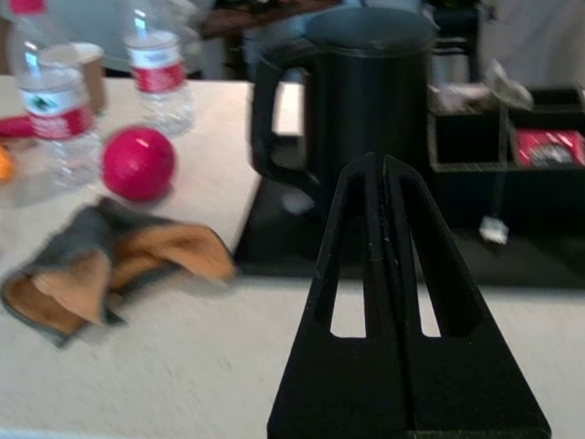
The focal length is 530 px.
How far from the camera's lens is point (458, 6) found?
1.47 metres

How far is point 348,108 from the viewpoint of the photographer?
0.46m

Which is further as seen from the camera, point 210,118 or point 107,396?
point 210,118

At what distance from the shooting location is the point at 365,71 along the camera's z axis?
1.433ft

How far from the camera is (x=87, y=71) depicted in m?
0.70

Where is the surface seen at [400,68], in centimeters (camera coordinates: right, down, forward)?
(9.3, -13.0, 44.0)

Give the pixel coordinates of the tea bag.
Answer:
(503, 84)

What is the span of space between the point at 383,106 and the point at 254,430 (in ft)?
0.93

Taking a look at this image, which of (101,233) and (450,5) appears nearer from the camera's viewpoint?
(101,233)

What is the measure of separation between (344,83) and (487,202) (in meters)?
0.20

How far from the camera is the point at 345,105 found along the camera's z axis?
457 millimetres

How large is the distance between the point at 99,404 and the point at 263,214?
0.23 m

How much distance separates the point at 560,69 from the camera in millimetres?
1705

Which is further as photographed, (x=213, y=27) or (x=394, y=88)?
(x=213, y=27)

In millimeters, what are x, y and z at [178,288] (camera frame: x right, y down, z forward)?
(-101, 61, 477)

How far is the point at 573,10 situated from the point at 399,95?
143.6cm

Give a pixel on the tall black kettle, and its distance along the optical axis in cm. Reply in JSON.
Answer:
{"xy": [371, 98], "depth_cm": 45.1}

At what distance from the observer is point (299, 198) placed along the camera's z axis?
546 millimetres

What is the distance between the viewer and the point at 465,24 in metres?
1.50
